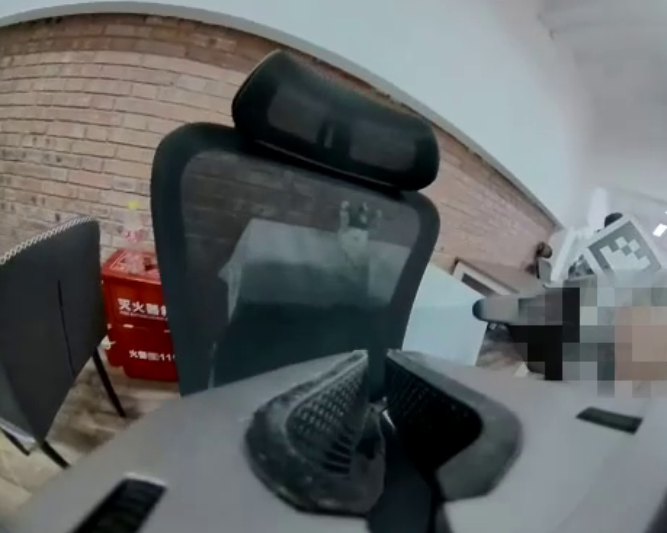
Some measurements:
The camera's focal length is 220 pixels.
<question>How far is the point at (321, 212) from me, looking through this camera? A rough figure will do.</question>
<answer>approx. 35cm</answer>
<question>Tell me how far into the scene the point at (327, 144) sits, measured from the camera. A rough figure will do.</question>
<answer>approx. 31cm</answer>
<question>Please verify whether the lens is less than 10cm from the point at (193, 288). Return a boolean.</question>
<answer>false</answer>
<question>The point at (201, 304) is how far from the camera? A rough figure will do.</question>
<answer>approx. 30cm</answer>
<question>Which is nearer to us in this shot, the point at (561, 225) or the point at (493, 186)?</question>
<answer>the point at (493, 186)</answer>
